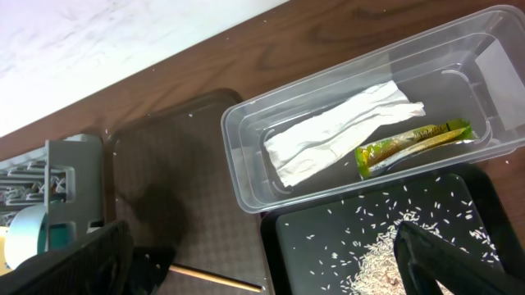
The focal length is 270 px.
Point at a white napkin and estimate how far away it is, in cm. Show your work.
Pixel: (336, 130)
Edges: (274, 166), (405, 96)
Size in pixels = sqrt((405 - 274)^2 + (166 - 96)^2) = 149 px
Physical size ≈ 19.7 cm
Depth = focal length * physical size / size in pixels = 270 * 19.7 / 149 = 35.7 cm
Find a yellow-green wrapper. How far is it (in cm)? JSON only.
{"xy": [410, 143], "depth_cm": 32.6}
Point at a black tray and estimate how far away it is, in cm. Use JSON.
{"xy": [312, 238], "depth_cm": 36.9}
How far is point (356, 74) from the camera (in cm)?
33.9
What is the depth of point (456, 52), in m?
0.316
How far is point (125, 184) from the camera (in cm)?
49.9
